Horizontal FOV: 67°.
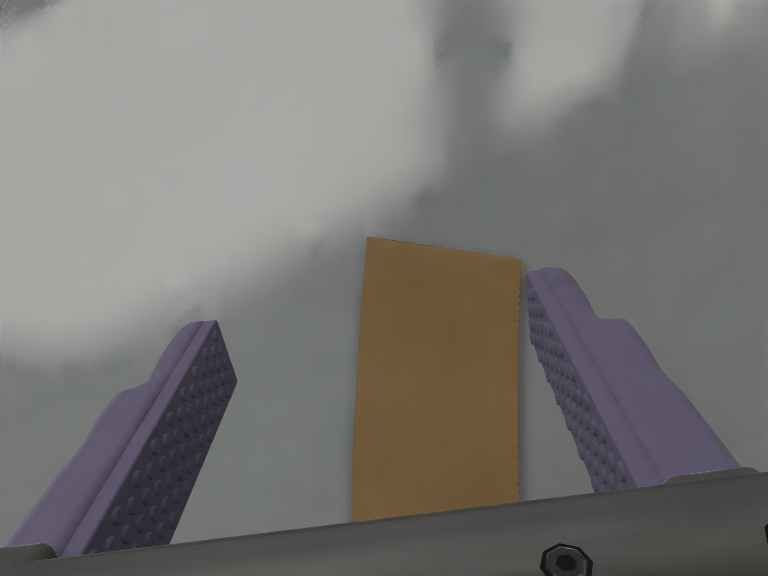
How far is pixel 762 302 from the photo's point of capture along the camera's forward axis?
8.06 inches

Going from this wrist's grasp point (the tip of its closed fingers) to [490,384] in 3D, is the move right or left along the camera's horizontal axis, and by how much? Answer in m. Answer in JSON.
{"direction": "right", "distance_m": 0.040}

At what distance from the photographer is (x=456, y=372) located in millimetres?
210

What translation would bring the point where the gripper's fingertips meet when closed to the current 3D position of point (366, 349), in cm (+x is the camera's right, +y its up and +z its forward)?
(-0.4, -1.2, 6.3)

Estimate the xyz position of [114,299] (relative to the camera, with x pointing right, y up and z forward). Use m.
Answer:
(-0.108, -0.005, 0.234)

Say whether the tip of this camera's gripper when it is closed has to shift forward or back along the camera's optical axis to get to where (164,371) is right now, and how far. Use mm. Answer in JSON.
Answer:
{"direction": "back", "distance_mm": 23}

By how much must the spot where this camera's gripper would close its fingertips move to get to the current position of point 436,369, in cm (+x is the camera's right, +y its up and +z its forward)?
(2.1, -1.9, 5.9)

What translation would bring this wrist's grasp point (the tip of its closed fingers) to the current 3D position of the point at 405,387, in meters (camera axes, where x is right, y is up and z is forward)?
(0.010, -0.025, 0.059)

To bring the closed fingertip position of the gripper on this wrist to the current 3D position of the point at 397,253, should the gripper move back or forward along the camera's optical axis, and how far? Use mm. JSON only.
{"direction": "forward", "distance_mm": 69}

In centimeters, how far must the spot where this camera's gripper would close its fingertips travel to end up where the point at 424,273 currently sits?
7.0

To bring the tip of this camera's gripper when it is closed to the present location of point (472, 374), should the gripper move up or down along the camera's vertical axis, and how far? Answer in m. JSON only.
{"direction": "down", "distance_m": 0.020}

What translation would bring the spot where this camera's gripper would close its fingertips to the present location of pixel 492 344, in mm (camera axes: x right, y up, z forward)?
(42, -10, 58)

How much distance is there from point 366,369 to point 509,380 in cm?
5.2

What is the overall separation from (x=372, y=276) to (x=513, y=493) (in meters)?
0.09

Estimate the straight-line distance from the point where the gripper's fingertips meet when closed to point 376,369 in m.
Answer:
0.06

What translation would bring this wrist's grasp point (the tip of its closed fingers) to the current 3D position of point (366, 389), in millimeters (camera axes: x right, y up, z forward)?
(-4, -26, 60)

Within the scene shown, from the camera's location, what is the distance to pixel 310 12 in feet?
0.82

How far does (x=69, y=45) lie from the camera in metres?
0.26

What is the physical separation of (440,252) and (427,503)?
9.0 cm

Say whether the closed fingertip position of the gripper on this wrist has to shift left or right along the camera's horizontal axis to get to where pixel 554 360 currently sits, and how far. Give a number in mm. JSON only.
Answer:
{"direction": "right", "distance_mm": 38}
